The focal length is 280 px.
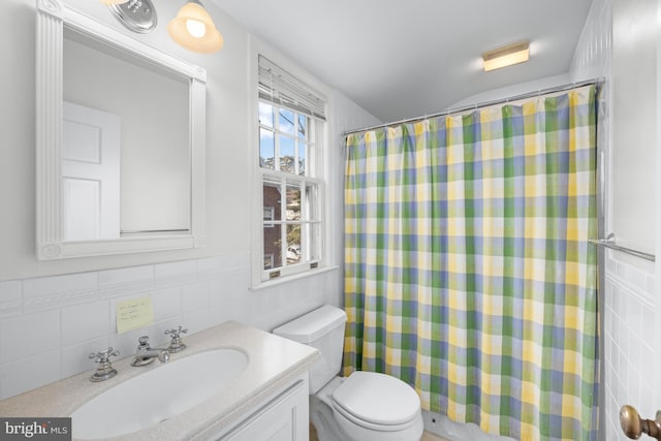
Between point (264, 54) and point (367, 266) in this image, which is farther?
point (367, 266)

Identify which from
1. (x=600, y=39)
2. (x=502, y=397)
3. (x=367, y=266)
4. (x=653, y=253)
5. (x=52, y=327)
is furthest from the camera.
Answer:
(x=367, y=266)

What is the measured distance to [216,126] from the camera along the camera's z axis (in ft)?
4.23

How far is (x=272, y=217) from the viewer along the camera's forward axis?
166 centimetres

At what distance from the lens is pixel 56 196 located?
0.83 metres

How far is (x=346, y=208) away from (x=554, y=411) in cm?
162

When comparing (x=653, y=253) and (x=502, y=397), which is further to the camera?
(x=502, y=397)

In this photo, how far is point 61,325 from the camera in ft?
2.79

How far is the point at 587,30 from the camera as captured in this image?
1421mm

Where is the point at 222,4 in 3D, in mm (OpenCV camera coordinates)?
(-500, -1000, 1288)

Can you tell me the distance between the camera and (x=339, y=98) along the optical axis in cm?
215

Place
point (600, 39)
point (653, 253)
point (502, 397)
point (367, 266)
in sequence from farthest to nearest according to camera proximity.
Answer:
point (367, 266), point (502, 397), point (600, 39), point (653, 253)

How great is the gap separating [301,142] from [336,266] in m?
0.92

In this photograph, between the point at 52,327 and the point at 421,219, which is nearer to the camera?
the point at 52,327

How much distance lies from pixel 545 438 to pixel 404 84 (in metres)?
2.26

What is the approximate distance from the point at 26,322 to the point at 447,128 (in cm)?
201

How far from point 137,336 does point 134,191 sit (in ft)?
1.76

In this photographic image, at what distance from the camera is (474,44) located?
161cm

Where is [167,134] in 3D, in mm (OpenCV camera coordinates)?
(-658, -347, 1125)

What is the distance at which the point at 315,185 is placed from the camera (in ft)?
6.57

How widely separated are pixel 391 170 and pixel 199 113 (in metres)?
1.22

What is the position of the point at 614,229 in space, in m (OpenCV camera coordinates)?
(0.97, 0.03, 0.95)

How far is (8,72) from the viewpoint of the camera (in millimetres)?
765
